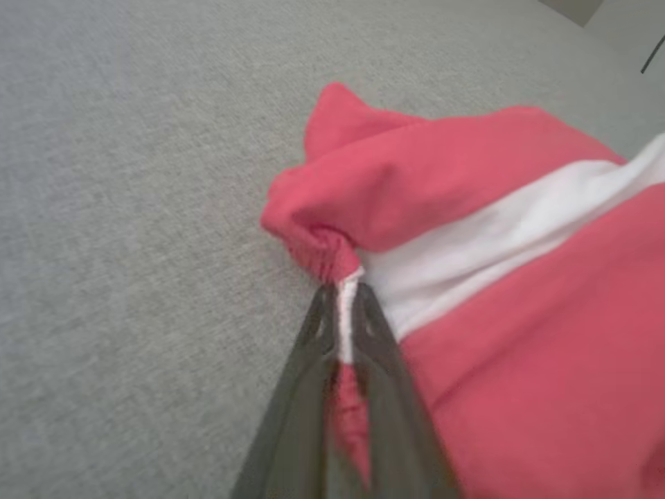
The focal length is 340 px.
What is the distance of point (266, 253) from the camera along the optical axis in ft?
0.383

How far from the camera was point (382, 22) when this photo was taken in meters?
0.244

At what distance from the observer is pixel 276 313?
10.7 cm

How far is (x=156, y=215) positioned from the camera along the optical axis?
11.4 cm

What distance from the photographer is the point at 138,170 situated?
12.2 centimetres

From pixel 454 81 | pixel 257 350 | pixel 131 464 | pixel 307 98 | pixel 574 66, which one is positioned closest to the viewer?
pixel 131 464

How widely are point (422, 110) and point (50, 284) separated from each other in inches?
7.15

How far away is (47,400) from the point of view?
8.1cm

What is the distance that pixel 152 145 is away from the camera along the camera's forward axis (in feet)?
0.425

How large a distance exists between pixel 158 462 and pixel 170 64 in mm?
163

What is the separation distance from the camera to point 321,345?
0.079 meters

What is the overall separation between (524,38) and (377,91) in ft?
0.749

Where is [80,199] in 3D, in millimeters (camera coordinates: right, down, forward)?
(-82, -16, 111)

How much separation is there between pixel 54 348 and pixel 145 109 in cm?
9.7

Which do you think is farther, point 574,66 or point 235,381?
point 574,66

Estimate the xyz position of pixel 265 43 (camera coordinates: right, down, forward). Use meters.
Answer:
(-0.037, -0.113, 0.190)

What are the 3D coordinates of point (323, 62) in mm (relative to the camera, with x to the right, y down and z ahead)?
(-5, -104, 191)

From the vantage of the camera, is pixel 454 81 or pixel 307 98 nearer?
pixel 307 98

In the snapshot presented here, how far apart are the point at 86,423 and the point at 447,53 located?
283 mm

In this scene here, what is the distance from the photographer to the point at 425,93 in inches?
7.88

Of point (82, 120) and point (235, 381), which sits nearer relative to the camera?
point (235, 381)

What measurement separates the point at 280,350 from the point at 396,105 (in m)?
0.145

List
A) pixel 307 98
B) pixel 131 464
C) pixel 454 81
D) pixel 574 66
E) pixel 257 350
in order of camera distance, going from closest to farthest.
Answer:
pixel 131 464 < pixel 257 350 < pixel 307 98 < pixel 454 81 < pixel 574 66
